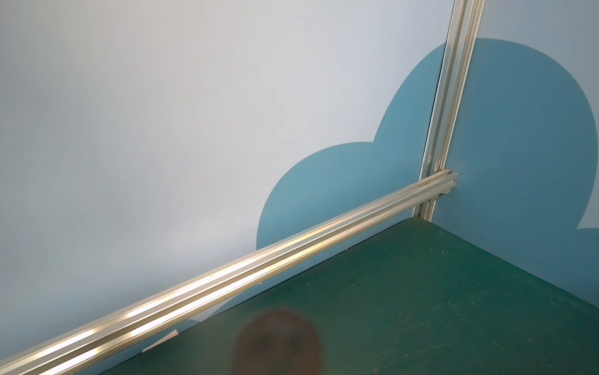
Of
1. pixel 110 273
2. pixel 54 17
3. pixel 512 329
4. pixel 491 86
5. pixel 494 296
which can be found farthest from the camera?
pixel 491 86

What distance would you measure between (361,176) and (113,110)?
1.191ft

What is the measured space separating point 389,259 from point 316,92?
28.7 centimetres

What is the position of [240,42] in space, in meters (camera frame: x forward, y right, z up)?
(0.326, -0.063, 0.144)

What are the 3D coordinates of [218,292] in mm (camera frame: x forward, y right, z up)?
(349, -104, -127)

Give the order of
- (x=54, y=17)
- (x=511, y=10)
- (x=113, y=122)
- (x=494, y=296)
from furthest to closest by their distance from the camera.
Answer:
(x=511, y=10) → (x=494, y=296) → (x=113, y=122) → (x=54, y=17)

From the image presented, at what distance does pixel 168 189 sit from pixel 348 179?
0.925 ft

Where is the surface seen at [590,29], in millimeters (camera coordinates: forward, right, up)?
(375, 377, 189)

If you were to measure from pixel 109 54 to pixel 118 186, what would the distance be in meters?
0.116

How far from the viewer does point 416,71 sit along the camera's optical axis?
1.596ft

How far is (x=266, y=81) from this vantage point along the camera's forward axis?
1.169 feet

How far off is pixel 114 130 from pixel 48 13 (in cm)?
8.8

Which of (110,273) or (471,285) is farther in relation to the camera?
(471,285)

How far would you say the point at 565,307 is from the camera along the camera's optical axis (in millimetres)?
381

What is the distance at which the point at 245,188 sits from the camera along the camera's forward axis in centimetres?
38.5

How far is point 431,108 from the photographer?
0.538 metres

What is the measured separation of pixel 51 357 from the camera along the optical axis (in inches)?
10.46

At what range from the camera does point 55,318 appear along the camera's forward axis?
302 mm

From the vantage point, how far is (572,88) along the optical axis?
397 mm

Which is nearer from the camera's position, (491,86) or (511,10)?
(511,10)

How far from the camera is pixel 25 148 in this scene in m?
0.253

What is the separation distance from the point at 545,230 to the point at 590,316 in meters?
0.132
